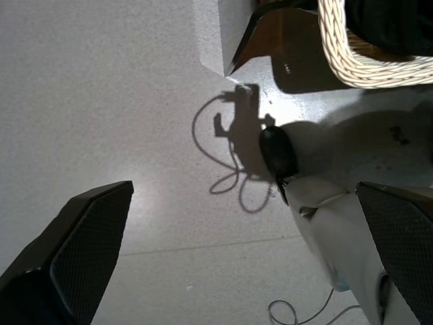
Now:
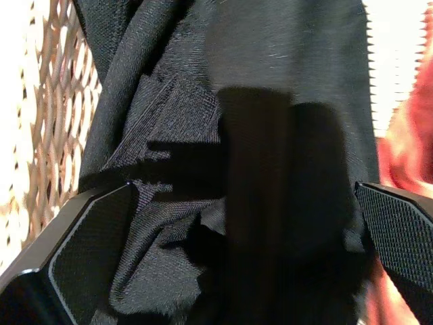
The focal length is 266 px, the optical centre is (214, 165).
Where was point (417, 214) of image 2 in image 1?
on the gripper
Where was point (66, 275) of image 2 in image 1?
on the gripper
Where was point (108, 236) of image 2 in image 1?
on the gripper
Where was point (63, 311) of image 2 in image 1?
on the gripper
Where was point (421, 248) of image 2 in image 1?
on the gripper
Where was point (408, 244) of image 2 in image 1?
on the gripper
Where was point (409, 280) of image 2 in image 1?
on the gripper
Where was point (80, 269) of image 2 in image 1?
on the gripper
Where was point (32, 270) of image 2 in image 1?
on the gripper
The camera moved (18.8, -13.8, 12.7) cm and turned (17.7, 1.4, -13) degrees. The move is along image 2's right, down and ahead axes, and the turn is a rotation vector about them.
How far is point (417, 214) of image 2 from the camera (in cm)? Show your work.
In image 1: it moves with the camera, so can't triangulate
Estimated depth ~ 7.7 cm
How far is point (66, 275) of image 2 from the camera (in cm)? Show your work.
In image 1: it moves with the camera, so can't triangulate
Estimated depth ~ 6.6 cm
